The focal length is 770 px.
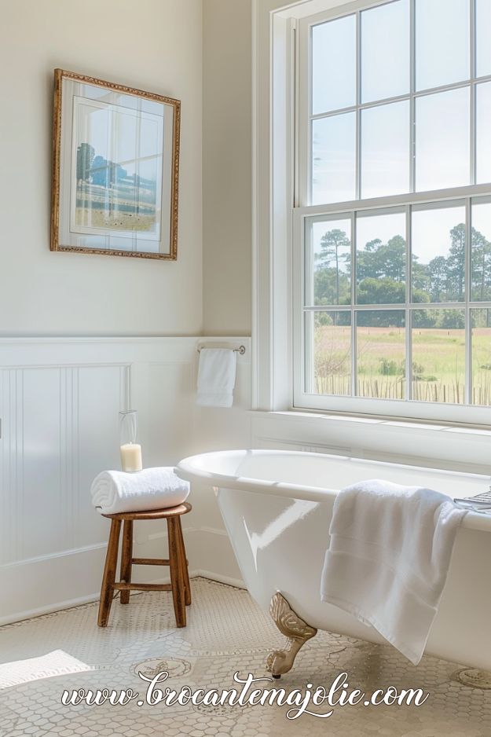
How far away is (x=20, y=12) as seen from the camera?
289cm

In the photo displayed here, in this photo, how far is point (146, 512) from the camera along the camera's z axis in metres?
2.87

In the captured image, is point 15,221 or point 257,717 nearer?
point 257,717

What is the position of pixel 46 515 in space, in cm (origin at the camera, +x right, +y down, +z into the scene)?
(-78, 58, 304)

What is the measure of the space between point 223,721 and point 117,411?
1428 mm

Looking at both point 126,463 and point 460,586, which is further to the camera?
point 126,463

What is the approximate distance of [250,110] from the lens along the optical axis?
334cm

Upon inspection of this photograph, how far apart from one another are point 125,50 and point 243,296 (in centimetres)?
114

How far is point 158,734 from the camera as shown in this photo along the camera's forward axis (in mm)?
2104

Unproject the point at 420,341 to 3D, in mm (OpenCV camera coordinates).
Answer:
(665, -103, 2938)

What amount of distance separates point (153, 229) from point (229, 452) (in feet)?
3.50

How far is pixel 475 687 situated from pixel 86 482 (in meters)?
1.65

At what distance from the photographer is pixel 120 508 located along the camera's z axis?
2.82 m

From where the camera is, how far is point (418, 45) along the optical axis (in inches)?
115

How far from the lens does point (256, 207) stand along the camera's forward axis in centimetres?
331

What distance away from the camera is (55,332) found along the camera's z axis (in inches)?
120

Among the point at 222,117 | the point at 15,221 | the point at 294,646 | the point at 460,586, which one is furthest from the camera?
the point at 222,117

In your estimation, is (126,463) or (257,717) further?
(126,463)

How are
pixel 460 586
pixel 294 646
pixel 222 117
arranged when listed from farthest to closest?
pixel 222 117 → pixel 294 646 → pixel 460 586

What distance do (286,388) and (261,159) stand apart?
98 centimetres

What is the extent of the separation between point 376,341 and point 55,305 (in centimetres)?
128

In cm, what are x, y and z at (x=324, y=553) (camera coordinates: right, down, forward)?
(23, 54, 225)

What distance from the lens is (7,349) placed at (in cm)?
287
